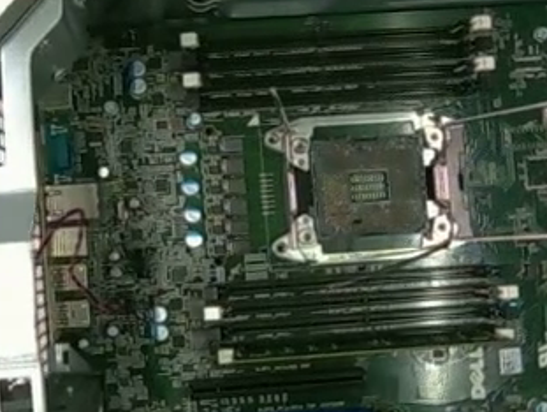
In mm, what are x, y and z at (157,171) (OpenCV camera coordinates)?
(-60, -18, 356)

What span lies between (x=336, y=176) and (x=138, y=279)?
11.5 cm

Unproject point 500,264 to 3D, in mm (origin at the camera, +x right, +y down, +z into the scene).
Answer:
(116, 31, 384)

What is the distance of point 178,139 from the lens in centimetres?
35.9

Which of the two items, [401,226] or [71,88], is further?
[401,226]

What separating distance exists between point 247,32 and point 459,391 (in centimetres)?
21.7

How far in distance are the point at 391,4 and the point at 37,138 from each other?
0.221m

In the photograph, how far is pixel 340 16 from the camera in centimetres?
37.4

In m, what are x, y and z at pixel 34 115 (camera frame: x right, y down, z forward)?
(-0.077, -0.029, 0.218)

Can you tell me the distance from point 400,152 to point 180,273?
130mm

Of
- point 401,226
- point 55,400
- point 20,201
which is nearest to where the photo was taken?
point 20,201

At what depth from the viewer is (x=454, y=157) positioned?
0.373m

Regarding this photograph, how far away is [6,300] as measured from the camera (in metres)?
0.195

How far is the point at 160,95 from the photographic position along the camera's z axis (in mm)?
357

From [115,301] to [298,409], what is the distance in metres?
0.109

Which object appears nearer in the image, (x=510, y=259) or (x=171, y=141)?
(x=171, y=141)

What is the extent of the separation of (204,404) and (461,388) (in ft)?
0.438

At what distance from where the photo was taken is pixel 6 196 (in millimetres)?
210

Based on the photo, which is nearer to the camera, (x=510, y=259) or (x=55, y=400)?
(x=55, y=400)

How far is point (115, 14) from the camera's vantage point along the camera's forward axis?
1.107ft

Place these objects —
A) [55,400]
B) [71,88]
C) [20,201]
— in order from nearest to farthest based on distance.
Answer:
[20,201] → [55,400] → [71,88]

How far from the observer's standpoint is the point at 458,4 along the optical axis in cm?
38.4

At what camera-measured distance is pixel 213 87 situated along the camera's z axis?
35.9 cm
